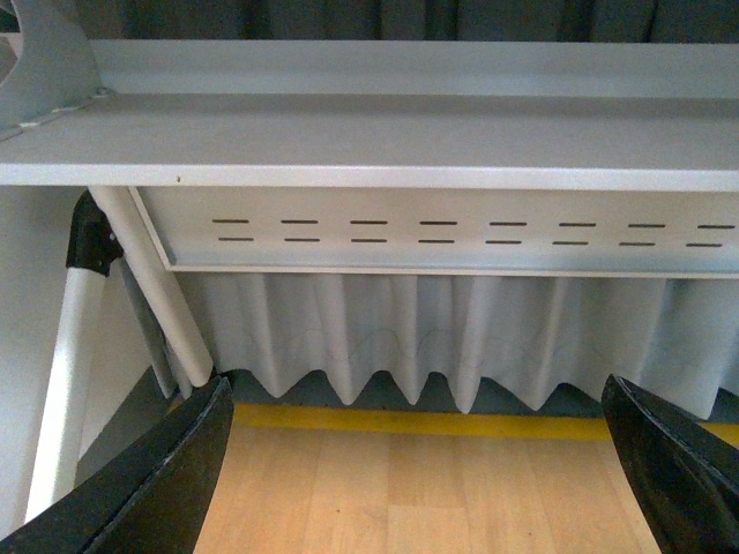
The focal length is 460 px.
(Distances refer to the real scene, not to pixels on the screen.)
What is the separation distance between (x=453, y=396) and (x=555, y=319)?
0.723ft

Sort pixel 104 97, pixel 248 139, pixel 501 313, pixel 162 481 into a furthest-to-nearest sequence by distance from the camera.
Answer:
1. pixel 501 313
2. pixel 104 97
3. pixel 248 139
4. pixel 162 481

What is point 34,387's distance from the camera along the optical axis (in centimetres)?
55.0

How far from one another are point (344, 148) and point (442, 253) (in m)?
0.27

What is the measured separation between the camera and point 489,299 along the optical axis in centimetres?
67.6

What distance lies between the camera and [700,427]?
79 mm

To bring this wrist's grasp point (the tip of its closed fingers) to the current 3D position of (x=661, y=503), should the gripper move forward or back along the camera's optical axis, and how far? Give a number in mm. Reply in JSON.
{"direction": "back", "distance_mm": 21}

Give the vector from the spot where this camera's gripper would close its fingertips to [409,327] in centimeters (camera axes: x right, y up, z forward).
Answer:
(5.3, -4.5, 60.5)

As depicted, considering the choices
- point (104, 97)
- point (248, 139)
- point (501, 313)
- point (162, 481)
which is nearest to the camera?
point (162, 481)

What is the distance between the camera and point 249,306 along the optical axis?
2.356ft

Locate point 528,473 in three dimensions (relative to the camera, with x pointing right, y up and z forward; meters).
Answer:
(0.249, -0.298, 0.718)

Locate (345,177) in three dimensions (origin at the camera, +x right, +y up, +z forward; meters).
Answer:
(-0.019, 0.086, 0.371)

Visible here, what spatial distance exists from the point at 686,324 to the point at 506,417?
0.32 meters

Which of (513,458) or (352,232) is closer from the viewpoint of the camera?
(352,232)

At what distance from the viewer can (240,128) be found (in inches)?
18.13

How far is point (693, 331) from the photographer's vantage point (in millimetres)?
687

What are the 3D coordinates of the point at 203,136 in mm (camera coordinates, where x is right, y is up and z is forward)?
(-157, 140, 436)

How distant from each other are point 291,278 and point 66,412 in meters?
0.35

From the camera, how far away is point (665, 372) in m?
0.73

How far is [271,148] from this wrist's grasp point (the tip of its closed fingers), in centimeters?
35.4

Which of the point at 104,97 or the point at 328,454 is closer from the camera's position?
the point at 104,97

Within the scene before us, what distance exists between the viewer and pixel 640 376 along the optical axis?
0.73 m

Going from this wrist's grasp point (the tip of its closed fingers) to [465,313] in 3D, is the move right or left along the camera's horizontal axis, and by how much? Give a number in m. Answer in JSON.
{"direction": "right", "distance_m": 0.138}

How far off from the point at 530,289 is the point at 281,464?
0.48 m

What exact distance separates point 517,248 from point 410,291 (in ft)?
0.52

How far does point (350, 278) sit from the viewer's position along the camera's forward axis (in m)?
0.69

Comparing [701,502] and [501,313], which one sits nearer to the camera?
[701,502]
